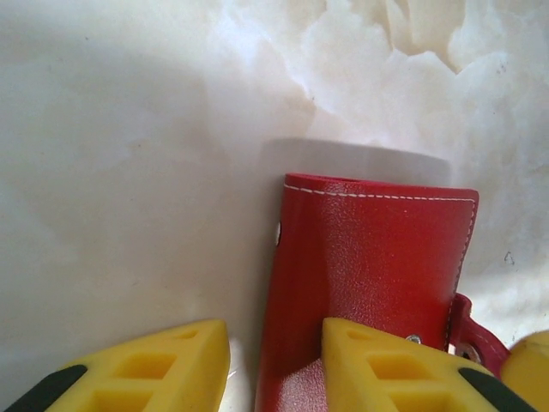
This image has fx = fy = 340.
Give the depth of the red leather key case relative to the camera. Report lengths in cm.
about 9.5cm
